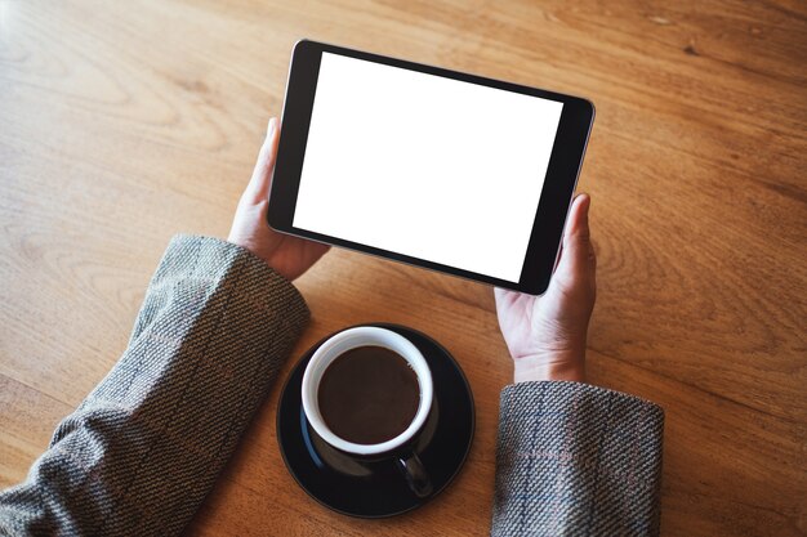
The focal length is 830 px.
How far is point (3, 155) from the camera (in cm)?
69.1
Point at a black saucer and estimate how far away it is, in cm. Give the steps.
Pixel: (380, 475)
Endpoints: (293, 475), (471, 408)
Size in the image = √((471 − 293)² + (475 − 408)²) = 190 px
True size ≈ 13.2 cm
Depth = focal length × true size / size in the image = 830 × 13.2 / 190 = 57.7 cm
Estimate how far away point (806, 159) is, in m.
0.66
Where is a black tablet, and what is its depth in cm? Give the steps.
Pixel: (428, 164)
Endpoints: (281, 128), (570, 200)
Size in the image = √((570 − 281)² + (200 − 128)²) = 298 px
True size ≈ 21.0 cm
Depth = focal length × true size / size in the image = 830 × 21.0 / 298 = 58.5 cm
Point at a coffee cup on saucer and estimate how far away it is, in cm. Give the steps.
Pixel: (371, 399)
Endpoints: (335, 334), (426, 496)
Size in the image = √((426 − 335)² + (496 − 334)²) = 186 px
True size ≈ 12.5 cm
Depth = focal length × true size / size in the image = 830 × 12.5 / 186 = 55.8 cm
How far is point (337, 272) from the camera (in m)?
0.65
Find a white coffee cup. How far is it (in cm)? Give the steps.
Pixel: (340, 349)
Endpoints: (302, 394), (431, 375)
Size in the image = √((431 − 302)² + (394 − 375)²) = 130 px
True size ≈ 8.7 cm
Depth = focal length × true size / size in the image = 830 × 8.7 / 130 = 55.5 cm
